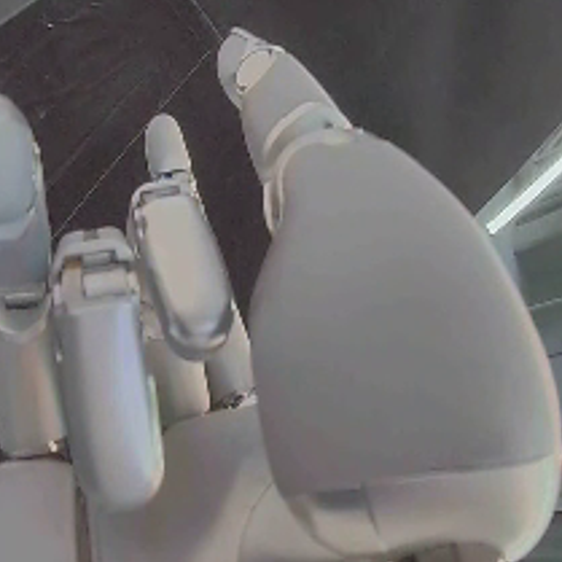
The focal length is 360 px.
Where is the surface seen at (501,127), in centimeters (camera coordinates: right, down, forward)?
(74.4, -37.9, 102.7)

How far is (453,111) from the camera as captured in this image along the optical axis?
1.021 m

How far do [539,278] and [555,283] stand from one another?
0.497ft

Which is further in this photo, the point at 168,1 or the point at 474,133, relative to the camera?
the point at 474,133

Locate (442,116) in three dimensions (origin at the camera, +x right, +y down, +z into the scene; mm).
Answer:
(522, -402, 1033)

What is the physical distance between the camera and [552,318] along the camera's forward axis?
88.20 inches

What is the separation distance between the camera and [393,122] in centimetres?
106.1

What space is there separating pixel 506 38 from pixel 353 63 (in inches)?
19.99

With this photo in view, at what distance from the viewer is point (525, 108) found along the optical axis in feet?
3.242

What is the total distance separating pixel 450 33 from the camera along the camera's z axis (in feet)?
2.951

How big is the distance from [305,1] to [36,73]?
2.398 ft

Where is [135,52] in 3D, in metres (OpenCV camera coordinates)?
(-0.364, -0.442, 0.769)

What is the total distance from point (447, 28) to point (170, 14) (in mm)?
814

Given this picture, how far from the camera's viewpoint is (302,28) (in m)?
0.935

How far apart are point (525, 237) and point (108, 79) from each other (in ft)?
8.434

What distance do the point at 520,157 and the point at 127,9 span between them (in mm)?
1292

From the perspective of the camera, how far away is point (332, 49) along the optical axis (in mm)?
962

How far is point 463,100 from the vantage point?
999 mm

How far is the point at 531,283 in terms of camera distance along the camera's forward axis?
2.234 m
